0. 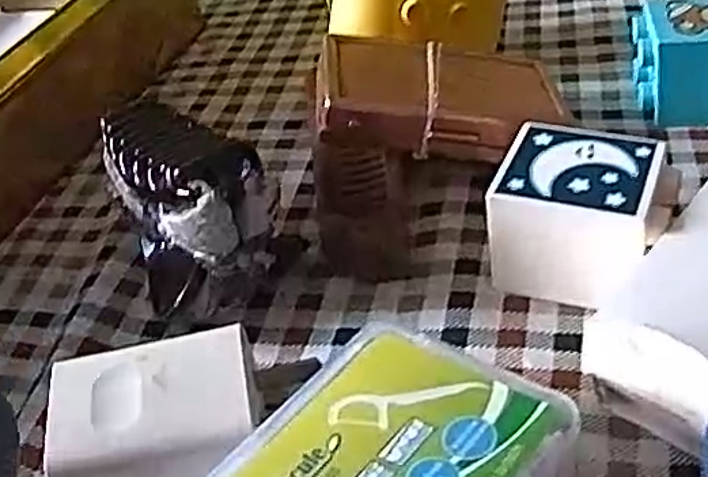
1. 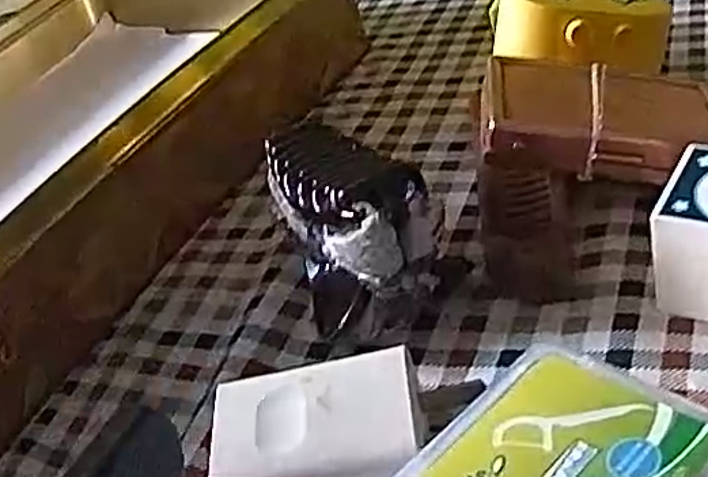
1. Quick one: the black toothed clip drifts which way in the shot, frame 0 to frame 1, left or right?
Right
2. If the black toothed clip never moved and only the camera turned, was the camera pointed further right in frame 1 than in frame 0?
No
